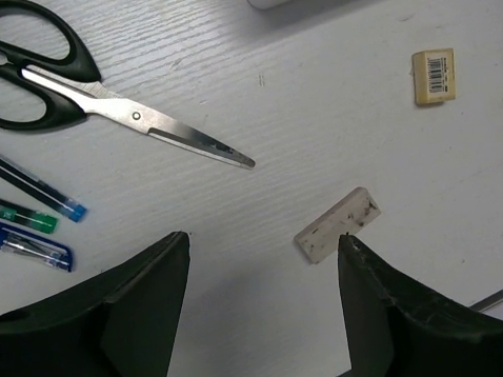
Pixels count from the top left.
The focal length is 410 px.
The beige eraser near (x=433, y=65): still ahead of the fingertips after they advance 40 cm in the direction they face? Yes or no?
No
Tell me whether the blue pen near (x=8, y=239) sits left of the fingers. Yes or no?
Yes
What's the approach-axis offset to the blue pen near (x=8, y=239) from the fingertips (centimeters)?
3.7 cm
Side offset from my fingertips to the beige eraser near (x=433, y=65) (centimeters)?
Right: 10.2 cm
